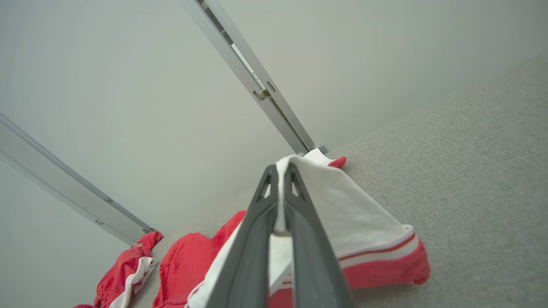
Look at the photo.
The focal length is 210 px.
- What's the z-distance of point (x=105, y=205) from the camera?
- 108.5 cm.
- How much distance separates the camera from point (x=224, y=21)?
- 55.6 cm.
- Which one is closer up, point (x=87, y=149) or point (x=462, y=198)?
- Point (x=462, y=198).
- Depth estimate for point (x=40, y=195), please.
- 89.6 cm.
- Range to point (x=378, y=179)?
- 28.0 cm.
